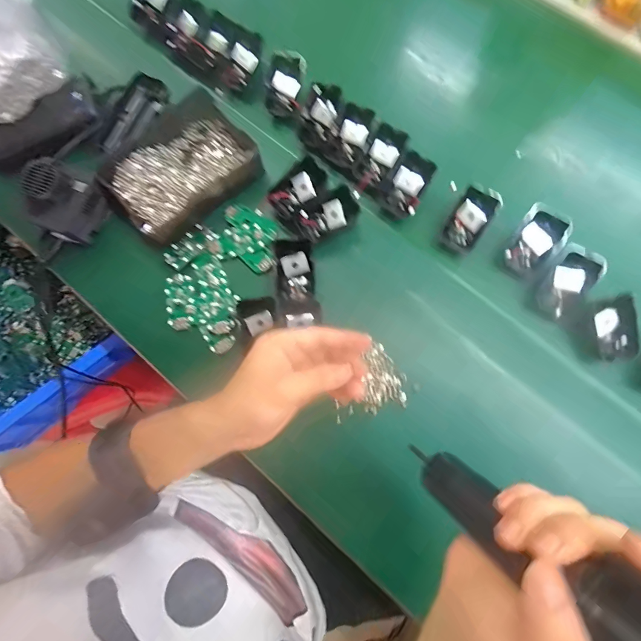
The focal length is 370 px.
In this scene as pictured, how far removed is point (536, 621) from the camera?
15.8 centimetres

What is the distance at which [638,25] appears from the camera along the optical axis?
1.556ft

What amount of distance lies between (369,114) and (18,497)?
506 millimetres

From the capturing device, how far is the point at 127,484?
29.5 cm

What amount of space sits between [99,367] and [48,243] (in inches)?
8.27

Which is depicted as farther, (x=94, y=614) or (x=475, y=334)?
(x=475, y=334)

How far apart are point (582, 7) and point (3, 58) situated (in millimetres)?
714

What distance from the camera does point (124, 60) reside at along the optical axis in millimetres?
544

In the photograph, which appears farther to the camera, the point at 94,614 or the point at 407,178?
the point at 407,178

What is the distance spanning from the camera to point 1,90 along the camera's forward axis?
0.404 metres

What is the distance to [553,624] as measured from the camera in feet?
0.507

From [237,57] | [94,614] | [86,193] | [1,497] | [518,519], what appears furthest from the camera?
[237,57]

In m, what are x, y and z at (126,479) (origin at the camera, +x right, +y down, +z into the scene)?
(-0.155, 0.127, 0.296)

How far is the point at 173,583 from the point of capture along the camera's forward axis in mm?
295

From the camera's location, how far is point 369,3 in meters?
0.845

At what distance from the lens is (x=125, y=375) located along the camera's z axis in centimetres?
69.0

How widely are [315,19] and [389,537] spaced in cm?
105.1

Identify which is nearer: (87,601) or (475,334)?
(87,601)

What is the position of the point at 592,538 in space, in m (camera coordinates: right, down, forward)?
(0.127, 0.102, 0.172)

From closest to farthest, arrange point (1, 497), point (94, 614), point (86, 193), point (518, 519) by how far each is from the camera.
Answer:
point (518, 519), point (94, 614), point (1, 497), point (86, 193)

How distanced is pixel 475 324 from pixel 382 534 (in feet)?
0.833

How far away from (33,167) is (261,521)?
1.511 feet

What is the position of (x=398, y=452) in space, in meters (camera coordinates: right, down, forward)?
(0.080, 0.136, 0.379)
